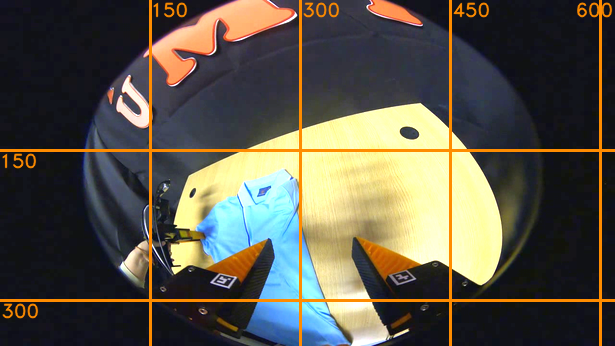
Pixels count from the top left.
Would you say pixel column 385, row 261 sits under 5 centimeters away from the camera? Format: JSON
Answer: {"value": false}
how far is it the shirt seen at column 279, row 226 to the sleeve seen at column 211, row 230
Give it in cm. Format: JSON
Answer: {"value_cm": 25.2}
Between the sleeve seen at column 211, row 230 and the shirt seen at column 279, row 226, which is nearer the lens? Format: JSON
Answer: {"value": "shirt"}
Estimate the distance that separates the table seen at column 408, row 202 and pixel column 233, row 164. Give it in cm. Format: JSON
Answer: {"value_cm": 57.0}
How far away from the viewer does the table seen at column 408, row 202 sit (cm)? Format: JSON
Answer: {"value_cm": 24.6}
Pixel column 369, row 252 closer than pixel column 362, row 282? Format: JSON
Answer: {"value": true}
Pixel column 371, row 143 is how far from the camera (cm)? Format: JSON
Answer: {"value_cm": 36.5}
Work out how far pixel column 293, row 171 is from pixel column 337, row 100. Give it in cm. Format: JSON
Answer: {"value_cm": 26.2}
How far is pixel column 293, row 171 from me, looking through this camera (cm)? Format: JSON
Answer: {"value_cm": 40.5}
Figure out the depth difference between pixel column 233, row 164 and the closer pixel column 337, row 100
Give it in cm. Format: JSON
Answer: {"value_cm": 15.3}
